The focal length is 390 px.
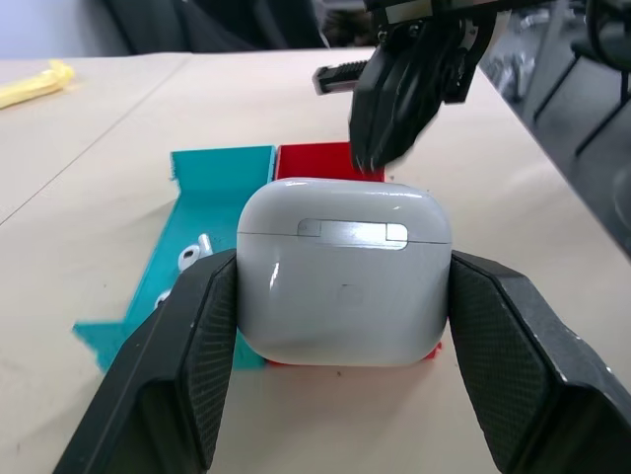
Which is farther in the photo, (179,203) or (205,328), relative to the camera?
(179,203)

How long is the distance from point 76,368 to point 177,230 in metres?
0.107

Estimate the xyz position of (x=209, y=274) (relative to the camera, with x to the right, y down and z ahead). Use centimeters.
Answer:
(-2.3, 0.8, 8.6)

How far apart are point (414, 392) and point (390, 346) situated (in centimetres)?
8.0

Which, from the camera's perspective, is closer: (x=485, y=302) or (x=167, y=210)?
(x=485, y=302)

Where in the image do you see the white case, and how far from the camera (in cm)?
[344, 270], 8.8 cm

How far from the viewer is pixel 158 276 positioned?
0.744ft

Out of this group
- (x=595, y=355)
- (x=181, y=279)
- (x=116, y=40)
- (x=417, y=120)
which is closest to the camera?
(x=595, y=355)

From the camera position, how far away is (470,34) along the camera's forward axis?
0.169 metres

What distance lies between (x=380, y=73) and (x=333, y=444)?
0.475ft

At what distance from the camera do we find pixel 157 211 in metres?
0.286

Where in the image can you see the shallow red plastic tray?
(325,159)

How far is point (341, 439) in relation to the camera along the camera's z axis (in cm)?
14.3

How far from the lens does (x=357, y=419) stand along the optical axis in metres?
0.149

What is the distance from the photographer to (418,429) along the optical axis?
0.143m

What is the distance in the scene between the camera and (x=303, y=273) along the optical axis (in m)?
0.088

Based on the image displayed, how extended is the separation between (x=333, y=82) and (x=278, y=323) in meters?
0.171

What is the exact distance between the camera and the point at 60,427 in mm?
159

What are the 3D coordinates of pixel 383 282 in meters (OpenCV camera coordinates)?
(0.016, 0.010, 0.088)
